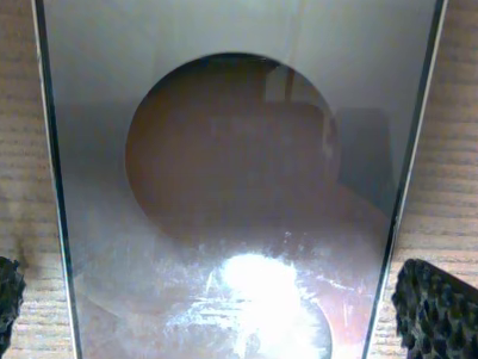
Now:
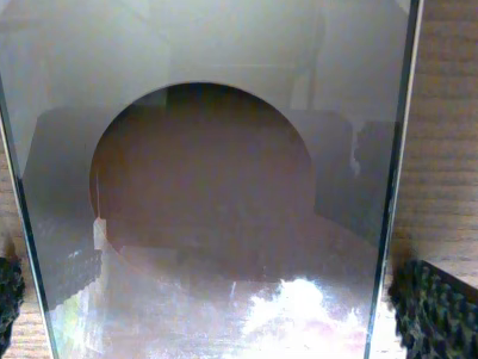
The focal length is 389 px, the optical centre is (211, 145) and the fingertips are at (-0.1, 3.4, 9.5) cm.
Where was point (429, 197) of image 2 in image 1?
[434, 174]
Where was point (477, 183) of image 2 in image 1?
[477, 163]
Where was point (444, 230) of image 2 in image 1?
[444, 206]
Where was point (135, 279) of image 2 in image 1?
[162, 244]
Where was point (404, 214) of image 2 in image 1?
[414, 188]
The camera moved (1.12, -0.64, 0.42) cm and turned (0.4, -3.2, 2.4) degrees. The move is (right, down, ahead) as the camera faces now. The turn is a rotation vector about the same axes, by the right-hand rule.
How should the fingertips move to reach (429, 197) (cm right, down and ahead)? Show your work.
Match in image 1: (434, 174)
Lens distortion: small
Without the rotation = (434, 174) rotated by (-0.4, 3.2, -2.4) degrees = (465, 168)
Disparity in x = 465 - 429 = 36 px
Pixels from centre = 465 - 211 = 254 px
Depth = (focal length × move right - pixels from centre × move ahead) / disparity = (389 × 1.12 - 254 × 0.42) / 36 = (435.68 - 106.68) / 36 = 329 / 36 = 9.1 cm
Right of the camera = (x - centre x) × depth / focal length = (429 - 211) × 9.1 / 389 = 5.1 cm
Down from the camera = (y - centre y) × depth / focal length = (197 - 145) × 9.1 / 389 = 1.2 cm
From the fingertips = (right, down, depth) - fingertips = (5.1, 1.2, 9.1) - (-0.1, 3.4, 9.5) = (5.2, -2.2, -0.4) cm
Between the fingers? no
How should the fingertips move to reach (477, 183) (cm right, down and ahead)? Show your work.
Match in image 1: (477, 163)
Lens distortion: small
Without the rotation = (477, 163) rotated by (-0.4, 3.2, -2.4) degrees = (511, 154)
Disparity in x = 511 - 477 = 34 px
Pixels from centre = 511 - 211 = 300 px
Depth = (focal length × move right - pixels from centre × move ahead) / disparity = (389 × 1.12 - 300 × 0.42) / 34 = (435.68 - 126) / 34 = 309.68 / 34 = 9.1 cm
Right of the camera = (x - centre x) × depth / focal length = (477 - 211) × 9.1 / 389 = 6.2 cm
Down from the camera = (y - centre y) × depth / focal length = (183 - 145) × 9.1 / 389 = 0.9 cm
From the fingertips = (right, down, depth) - fingertips = (6.2, 0.9, 9.1) - (-0.1, 3.4, 9.5) = (6.3, -2.5, -0.4) cm
Between the fingers? no
